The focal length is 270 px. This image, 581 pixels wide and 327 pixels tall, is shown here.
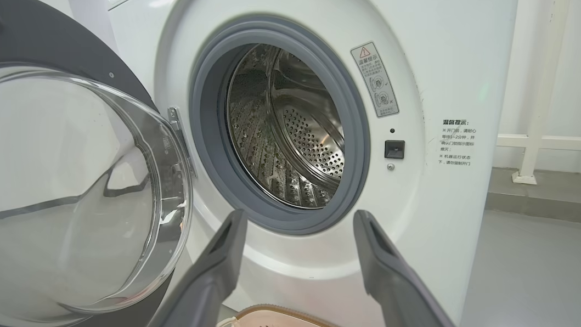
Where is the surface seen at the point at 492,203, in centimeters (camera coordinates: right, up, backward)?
(68.9, -13.8, -90.2)

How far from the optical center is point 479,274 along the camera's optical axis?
0.696 m

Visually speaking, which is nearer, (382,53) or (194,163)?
(382,53)

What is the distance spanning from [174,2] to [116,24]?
0.181 meters

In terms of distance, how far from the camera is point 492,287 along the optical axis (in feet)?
2.130

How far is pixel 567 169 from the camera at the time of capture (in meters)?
0.933

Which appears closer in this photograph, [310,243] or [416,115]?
[416,115]

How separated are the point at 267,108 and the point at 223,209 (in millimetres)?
310

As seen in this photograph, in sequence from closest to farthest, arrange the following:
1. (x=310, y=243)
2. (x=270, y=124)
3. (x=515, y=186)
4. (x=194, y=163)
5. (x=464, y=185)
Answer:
1. (x=464, y=185)
2. (x=310, y=243)
3. (x=194, y=163)
4. (x=270, y=124)
5. (x=515, y=186)

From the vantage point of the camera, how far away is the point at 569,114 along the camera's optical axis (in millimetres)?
854

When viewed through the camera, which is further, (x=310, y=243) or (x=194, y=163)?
(x=194, y=163)

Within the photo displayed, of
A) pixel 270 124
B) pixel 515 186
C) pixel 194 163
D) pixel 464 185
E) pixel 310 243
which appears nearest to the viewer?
pixel 464 185

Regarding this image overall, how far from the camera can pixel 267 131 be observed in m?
0.726

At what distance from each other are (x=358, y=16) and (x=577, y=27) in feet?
3.171

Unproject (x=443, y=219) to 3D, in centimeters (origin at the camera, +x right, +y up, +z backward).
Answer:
(17.1, -6.3, -29.8)

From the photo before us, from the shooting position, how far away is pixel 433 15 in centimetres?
24.2

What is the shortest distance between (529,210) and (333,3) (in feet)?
3.253

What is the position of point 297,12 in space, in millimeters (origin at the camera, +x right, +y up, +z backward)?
(7, 179, -322)

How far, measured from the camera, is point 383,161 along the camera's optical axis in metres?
0.334

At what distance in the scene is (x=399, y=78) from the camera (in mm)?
290

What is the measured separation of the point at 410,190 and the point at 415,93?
4.50 inches

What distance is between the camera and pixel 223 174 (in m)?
0.531

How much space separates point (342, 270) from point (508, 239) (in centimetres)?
70.5
